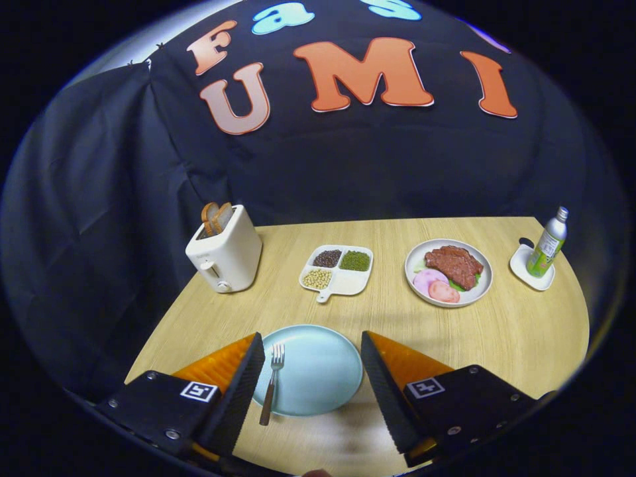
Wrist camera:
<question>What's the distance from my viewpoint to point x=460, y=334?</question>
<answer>0.292 m</answer>
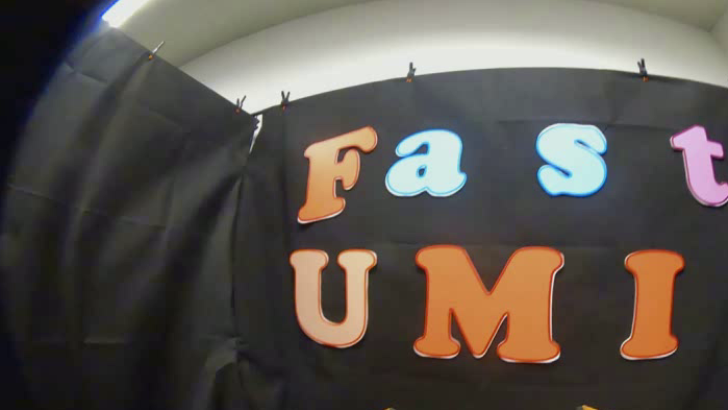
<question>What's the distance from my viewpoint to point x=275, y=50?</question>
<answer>1.888 m</answer>
